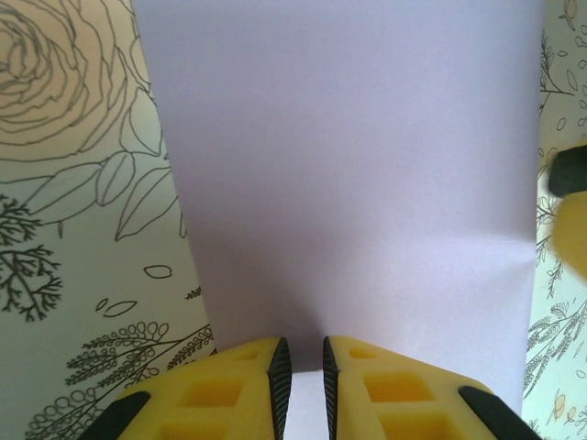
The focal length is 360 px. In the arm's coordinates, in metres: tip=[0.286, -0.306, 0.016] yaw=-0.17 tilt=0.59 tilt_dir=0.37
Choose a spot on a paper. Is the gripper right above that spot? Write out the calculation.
Paper: pixel (348, 183)
Spot straight below the gripper: (300, 348)
Gap right in the image ≈ 0.014 m
Gap up in the image ≈ 0.043 m
Image right, in the arm's axes = (cos(yaw), sin(yaw)) = (cos(-0.17), sin(-0.17)) = (0.986, -0.169)
Image up, in the arm's axes = (-sin(yaw), cos(yaw)) = (0.169, 0.986)
Move = gap right × image right + gap up × image up = 0.014 × (0.986, -0.169) + 0.043 × (0.169, 0.986) = (0.021, 0.040) m
Target = tip + move = (0.286, -0.306) + (0.021, 0.040) = (0.307, -0.266) m
Length of the move = √(0.021² + 0.040²) = 0.045 m
Lined up (within 0.02 m)? 0.045 ≥ 0.02, so no
